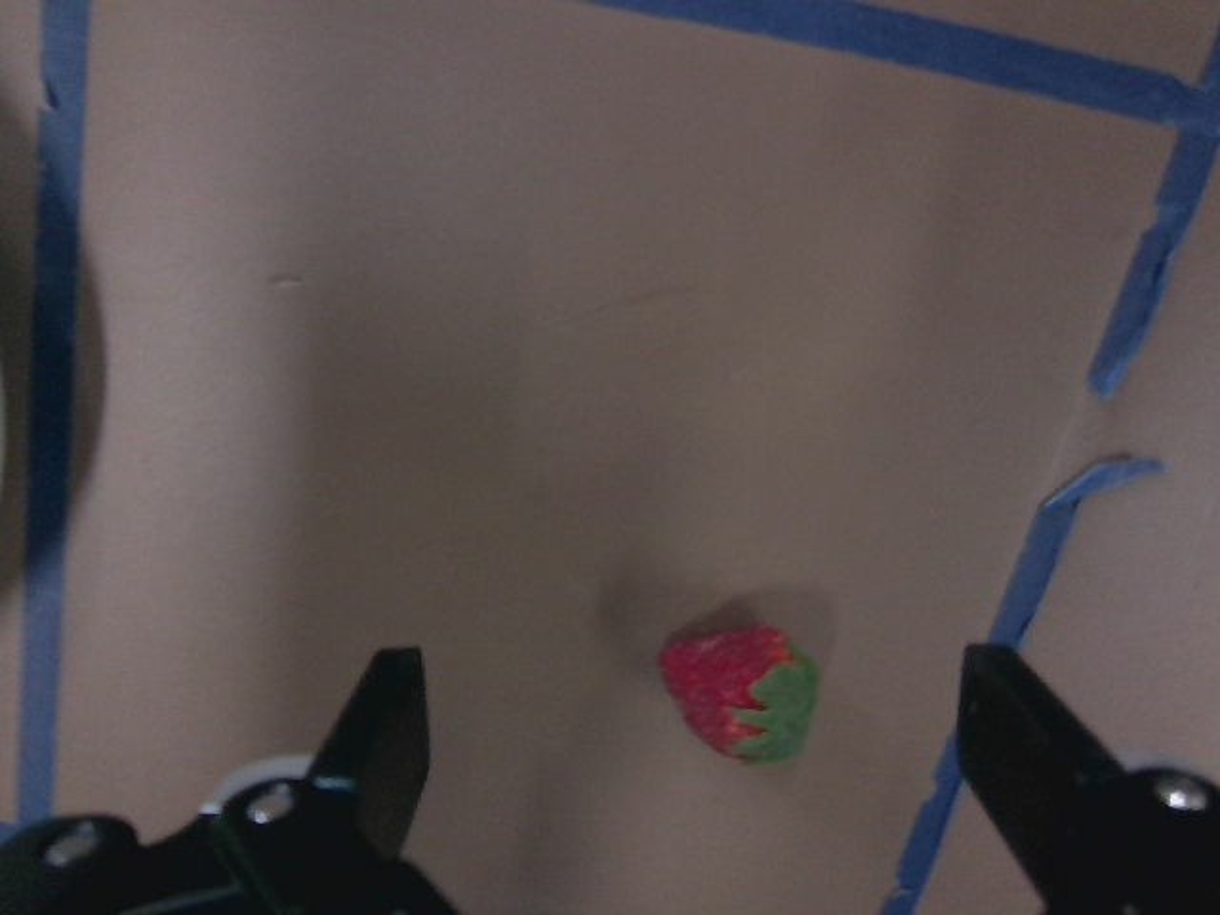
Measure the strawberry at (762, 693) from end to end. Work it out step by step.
Physical span ≈ 3.2 cm
Opposite edges: (682, 708), (816, 683)
Apparent span = √((816 − 682)² + (708 − 683)²) = 136 px
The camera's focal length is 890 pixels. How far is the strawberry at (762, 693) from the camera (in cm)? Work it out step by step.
Distance from the camera = focal length × physical span ÷ apparent span = 890 × 3.2 ÷ 136 = 20.9 cm
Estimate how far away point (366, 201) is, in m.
0.192
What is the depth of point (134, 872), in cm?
9.4
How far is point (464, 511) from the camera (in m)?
0.214
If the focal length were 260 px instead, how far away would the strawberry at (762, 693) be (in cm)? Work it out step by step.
Distance from the camera = focal length × physical span ÷ apparent span = 260 × 3.2 ÷ 136 = 6.1 cm
